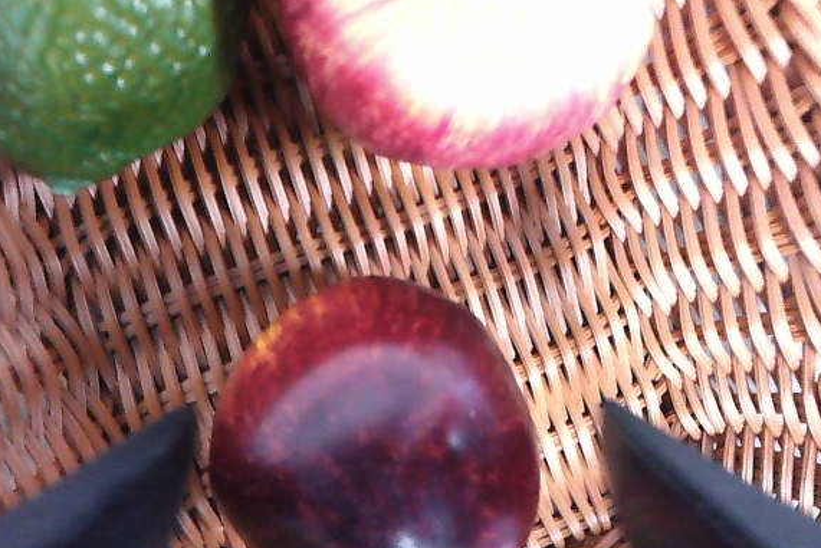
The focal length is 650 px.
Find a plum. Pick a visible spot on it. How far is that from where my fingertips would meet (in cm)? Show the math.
Where the fingertips would meet: pixel (404, 420), depth ≈ 12.3 cm
Plum: pixel (377, 449), depth ≈ 9.9 cm
Forward = object depth - fingertip depth = 9.9 - 12.3 = -2.4 cm
Right of the fingertips ≈ -0.4 cm
Down from the fingertips ≈ -0.1 cm
Distance = √(forward² + right² + down²) = √((-2.4)² + (-0.4)² + (-0.1)²) = 2.4 cm
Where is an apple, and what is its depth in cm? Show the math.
Position in the image: (475, 35)
Edge pixels: (291, 43), (647, 43)
Apparent size = 647 - 291 = 356 px
Real size ≈ 5.8 cm
Distance from the camera = focal length · real size / apparent size = 650 · 5.8 / 356 = 10.6 cm
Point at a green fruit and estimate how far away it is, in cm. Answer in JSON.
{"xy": [74, 39], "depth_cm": 10.5}
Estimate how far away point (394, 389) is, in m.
0.100
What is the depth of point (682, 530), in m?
0.091
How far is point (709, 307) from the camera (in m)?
0.154
